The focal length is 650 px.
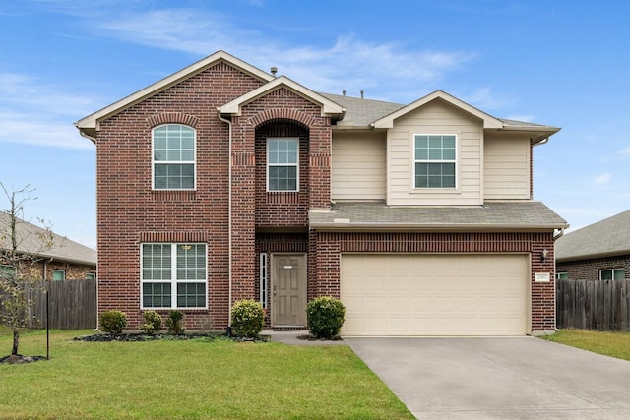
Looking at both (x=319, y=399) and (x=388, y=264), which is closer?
(x=319, y=399)

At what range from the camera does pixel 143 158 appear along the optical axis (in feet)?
62.4

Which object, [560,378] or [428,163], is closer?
[560,378]

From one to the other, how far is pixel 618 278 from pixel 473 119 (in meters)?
10.0

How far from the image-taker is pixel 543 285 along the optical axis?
1780 centimetres

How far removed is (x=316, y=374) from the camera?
11.3 metres

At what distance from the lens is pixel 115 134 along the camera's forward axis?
19.1m

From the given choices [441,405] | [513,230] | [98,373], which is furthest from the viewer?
[513,230]

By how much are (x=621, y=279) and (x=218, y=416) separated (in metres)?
17.8

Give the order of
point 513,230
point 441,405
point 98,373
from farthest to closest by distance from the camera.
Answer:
point 513,230 → point 98,373 → point 441,405

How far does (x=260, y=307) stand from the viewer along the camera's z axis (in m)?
17.3

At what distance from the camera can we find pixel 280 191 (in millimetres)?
19016

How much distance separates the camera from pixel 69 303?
72.2 ft

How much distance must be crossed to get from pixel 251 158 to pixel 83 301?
838cm

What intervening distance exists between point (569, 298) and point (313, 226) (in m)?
9.96

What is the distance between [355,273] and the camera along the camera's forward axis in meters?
17.9

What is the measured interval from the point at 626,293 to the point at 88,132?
17.6m

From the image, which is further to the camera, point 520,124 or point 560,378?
point 520,124

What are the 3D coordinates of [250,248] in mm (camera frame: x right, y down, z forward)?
(-1822, 1085, 18328)

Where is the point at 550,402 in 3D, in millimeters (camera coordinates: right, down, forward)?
(3476, 2844, 9562)

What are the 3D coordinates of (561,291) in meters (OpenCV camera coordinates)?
(8.33, 2.76, 21.92)

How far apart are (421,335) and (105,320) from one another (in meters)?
8.71

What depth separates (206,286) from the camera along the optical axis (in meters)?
18.8
